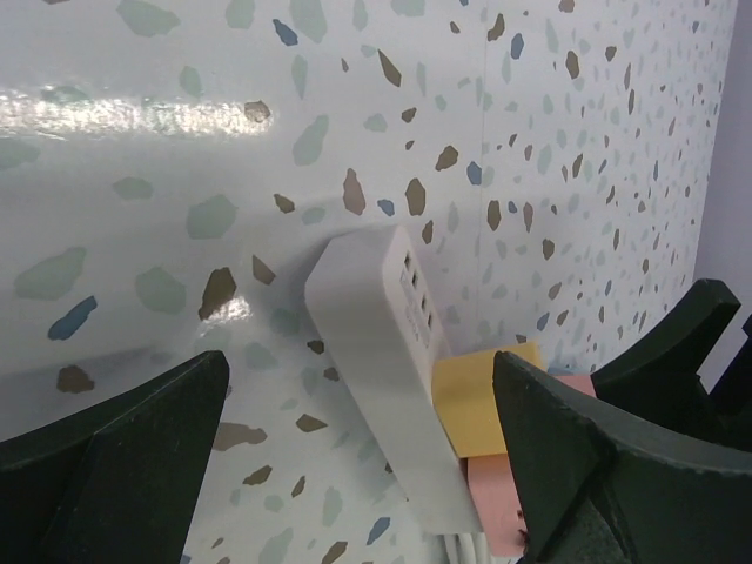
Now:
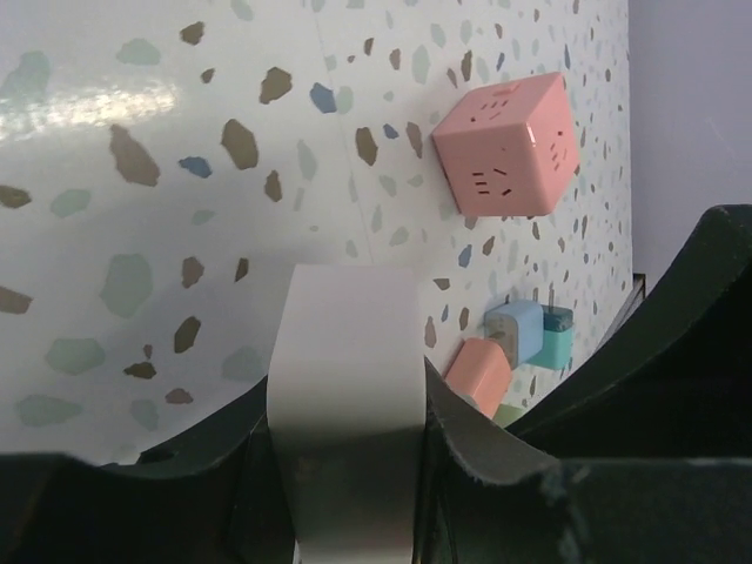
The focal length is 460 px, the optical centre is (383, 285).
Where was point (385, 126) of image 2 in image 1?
[510, 202]
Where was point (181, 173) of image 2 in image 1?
[377, 209]
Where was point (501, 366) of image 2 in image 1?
hidden
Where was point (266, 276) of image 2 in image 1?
hidden
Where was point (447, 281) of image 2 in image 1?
[524, 338]
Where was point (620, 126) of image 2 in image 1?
[690, 237]
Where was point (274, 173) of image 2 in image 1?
[431, 222]
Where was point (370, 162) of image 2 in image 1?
[493, 228]
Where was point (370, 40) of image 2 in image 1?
[514, 135]
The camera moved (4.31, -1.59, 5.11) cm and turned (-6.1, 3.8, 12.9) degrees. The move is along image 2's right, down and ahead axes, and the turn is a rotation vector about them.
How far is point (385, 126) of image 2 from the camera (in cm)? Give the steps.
In image 1: (510, 202)
Lens distortion: small
Corrected for the turn = (510, 202) rotated by (6.1, -3.8, -12.9) degrees = (454, 129)
Shift in x = 454 - 385 = 69 px
Pixels from centre = 454 - 383 = 71 px
Depth = (focal length * move right - pixels from centre * move ahead) / shift = (460 * 4.31 - 71 * 5.11) / 69 = (1982.6 - 362.81) / 69 = 1619.79 / 69 = 23.5 cm
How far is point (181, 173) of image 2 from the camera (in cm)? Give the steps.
In image 1: (377, 209)
Lens distortion: small
Corrected for the turn = (377, 209) rotated by (6.1, -3.8, -12.9) degrees = (323, 164)
Shift in x = 323 - 181 = 142 px
Pixels from centre = 323 - 383 = -60 px
Depth = (focal length * move right - pixels from centre * move ahead) / shift = (460 * 4.31 - (-60) * 5.11) / 142 = (1982.6 - (-306.6)) / 142 = 2289.2 / 142 = 16.1 cm
